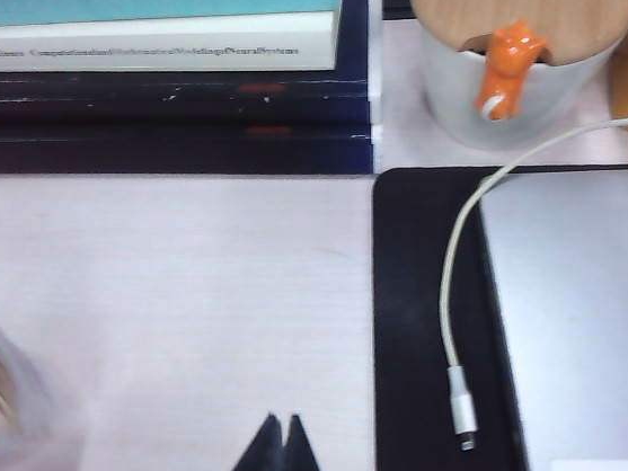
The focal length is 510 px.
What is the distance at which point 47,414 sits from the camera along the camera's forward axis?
23.8 cm

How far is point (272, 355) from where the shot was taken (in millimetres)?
242

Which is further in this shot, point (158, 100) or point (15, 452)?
point (158, 100)

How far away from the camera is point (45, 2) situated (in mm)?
258

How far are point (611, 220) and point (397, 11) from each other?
21.3 cm

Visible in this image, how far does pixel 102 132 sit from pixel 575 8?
247 millimetres

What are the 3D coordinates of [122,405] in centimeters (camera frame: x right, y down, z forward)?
(-8.6, 7.6, 23.7)

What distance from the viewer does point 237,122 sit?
0.907ft

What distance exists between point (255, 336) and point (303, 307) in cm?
2.7

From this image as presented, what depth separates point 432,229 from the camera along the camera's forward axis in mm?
264

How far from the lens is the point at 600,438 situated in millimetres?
191

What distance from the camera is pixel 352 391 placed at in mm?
231

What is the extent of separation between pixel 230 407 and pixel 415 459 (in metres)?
0.083

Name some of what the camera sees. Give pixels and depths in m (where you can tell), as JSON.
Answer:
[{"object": "white cable", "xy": [445, 295]}, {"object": "laptop", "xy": [589, 318], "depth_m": 0.214}, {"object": "table", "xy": [171, 295], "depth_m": 0.263}, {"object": "black mat", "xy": [419, 329], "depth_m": 0.238}]

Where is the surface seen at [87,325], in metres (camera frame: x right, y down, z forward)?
(-0.111, 0.044, 0.259)

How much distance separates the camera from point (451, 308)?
24.0 cm

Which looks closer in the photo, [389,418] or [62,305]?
[389,418]

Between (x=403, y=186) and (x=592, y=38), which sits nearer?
(x=592, y=38)
